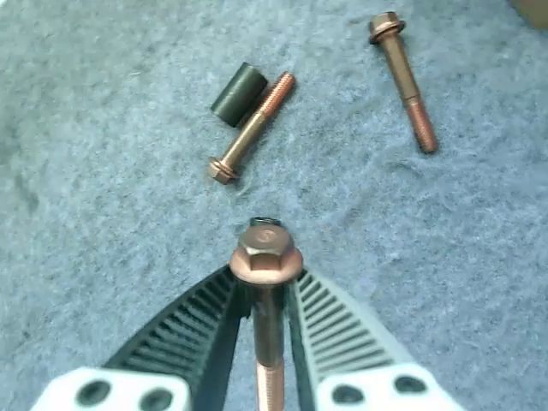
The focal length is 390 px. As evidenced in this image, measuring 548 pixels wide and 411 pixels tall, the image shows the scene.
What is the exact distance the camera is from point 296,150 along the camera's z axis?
22.6 centimetres

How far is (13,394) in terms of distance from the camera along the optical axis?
27.4 centimetres

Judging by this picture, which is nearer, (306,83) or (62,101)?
(306,83)

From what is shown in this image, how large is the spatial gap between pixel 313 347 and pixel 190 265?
0.541ft

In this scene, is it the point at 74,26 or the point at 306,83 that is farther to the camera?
the point at 74,26

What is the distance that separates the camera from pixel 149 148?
245mm

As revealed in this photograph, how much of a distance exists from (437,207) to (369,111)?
6.5 centimetres

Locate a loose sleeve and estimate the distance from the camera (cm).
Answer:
(241, 93), 21.7 cm

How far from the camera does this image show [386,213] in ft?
0.71

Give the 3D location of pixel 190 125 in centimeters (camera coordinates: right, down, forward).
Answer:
(-5.2, -4.9, 23.9)

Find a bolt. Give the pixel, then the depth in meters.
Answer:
(266, 283), 0.115 meters

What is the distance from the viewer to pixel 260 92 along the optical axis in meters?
0.22

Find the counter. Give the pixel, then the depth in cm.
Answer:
(104, 215), 25.4 cm

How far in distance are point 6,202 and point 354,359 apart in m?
0.28

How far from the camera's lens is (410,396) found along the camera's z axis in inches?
2.82

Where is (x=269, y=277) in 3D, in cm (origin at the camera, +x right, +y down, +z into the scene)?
(-0.1, 2.2, 11.5)

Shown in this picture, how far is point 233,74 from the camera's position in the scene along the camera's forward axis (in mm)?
232

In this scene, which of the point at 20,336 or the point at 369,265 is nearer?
the point at 369,265

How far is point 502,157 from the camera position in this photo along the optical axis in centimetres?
20.4

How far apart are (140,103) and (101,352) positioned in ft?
0.54
